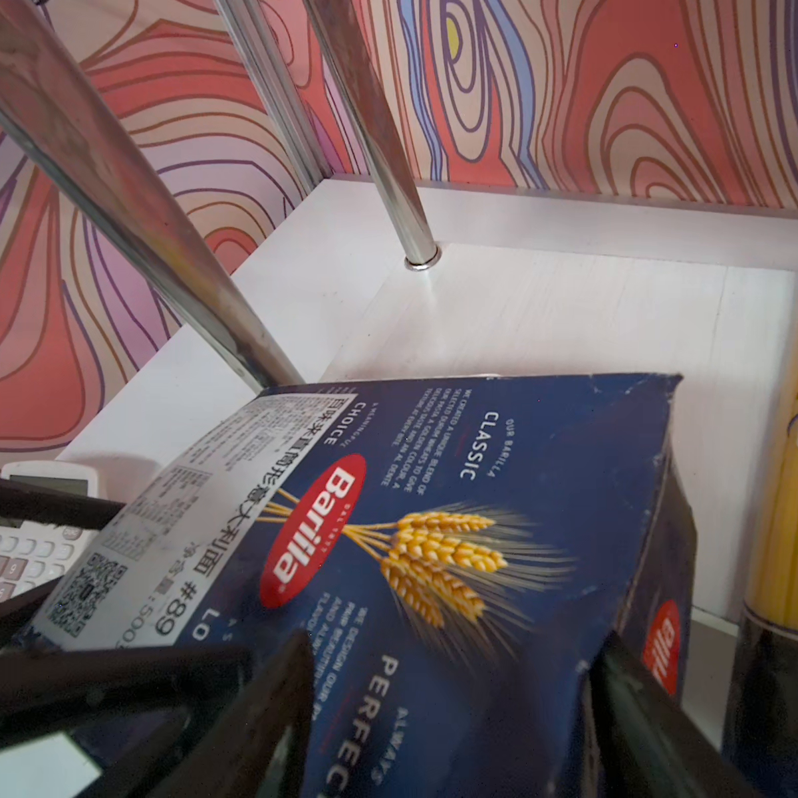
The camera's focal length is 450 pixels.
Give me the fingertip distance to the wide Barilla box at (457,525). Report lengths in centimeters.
3.8 centimetres.
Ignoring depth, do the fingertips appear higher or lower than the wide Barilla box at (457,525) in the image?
Lower.
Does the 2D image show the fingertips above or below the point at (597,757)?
Above.
